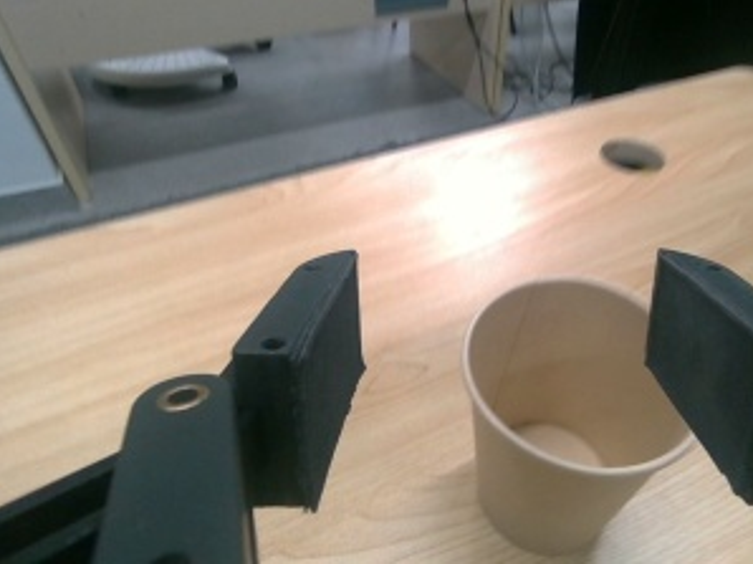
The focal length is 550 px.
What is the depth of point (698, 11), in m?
1.43
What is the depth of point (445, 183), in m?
0.39
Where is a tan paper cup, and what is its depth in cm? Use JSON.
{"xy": [582, 428], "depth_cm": 23.3}
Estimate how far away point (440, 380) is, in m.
0.26
